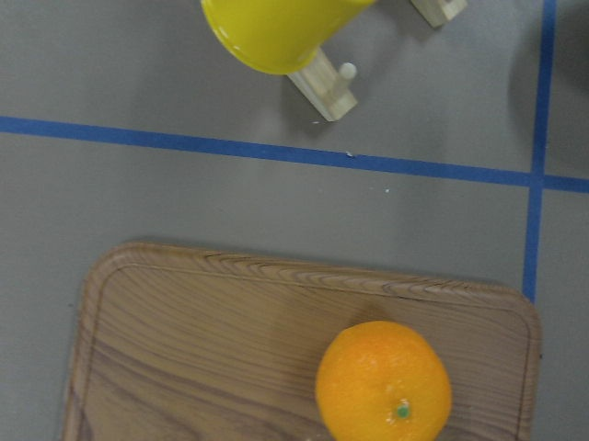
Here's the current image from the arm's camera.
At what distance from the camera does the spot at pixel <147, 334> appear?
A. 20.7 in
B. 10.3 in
B
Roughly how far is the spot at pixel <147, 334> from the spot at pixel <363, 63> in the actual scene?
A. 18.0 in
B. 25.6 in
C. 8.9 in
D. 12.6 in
C
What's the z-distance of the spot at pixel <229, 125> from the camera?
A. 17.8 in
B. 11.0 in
B
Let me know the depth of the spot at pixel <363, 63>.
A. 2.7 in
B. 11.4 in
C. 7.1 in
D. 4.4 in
B
